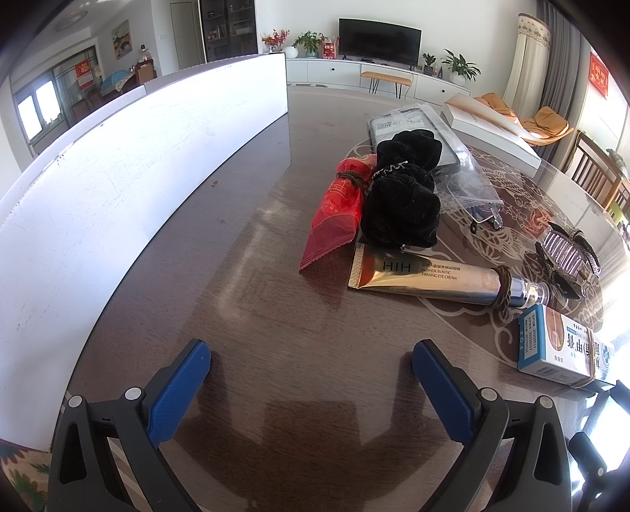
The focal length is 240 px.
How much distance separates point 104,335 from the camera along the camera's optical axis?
11.7 cm

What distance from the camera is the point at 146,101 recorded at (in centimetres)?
10.5

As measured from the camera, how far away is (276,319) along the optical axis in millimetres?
127

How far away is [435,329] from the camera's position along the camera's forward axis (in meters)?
0.121

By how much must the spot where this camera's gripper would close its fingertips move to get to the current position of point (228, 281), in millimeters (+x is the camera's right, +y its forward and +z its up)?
(-48, 11, 30)

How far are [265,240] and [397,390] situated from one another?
12.2 centimetres

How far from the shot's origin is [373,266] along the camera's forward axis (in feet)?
0.467

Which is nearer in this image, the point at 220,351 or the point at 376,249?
the point at 220,351

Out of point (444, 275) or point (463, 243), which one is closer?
point (444, 275)

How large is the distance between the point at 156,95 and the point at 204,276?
0.449 feet

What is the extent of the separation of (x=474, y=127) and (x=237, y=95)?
388mm

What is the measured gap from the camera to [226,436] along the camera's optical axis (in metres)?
0.091

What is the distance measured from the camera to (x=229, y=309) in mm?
131

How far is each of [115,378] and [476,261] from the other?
25.5 centimetres

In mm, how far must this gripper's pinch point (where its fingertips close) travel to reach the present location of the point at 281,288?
32

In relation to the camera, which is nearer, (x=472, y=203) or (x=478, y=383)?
(x=478, y=383)

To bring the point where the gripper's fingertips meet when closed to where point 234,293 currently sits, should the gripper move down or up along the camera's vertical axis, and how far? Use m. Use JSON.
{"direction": "up", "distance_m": 0.023}

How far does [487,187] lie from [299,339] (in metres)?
0.174

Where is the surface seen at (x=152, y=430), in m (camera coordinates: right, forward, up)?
(-0.048, 0.052, -0.048)

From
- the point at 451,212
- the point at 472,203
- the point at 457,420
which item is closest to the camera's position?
the point at 457,420

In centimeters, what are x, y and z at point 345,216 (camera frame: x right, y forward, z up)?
(2.0, 12.5, 3.0)

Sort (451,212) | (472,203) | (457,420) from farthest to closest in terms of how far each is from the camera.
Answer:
1. (451,212)
2. (472,203)
3. (457,420)

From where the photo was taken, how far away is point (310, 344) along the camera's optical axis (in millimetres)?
119

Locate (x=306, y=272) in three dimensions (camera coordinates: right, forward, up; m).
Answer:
(-0.001, 0.144, 0.001)

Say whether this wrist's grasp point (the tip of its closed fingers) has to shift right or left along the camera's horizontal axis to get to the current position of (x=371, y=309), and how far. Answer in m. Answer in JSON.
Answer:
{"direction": "right", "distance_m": 0.035}

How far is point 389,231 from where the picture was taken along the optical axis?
0.433 ft

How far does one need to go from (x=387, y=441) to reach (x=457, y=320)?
0.261 feet
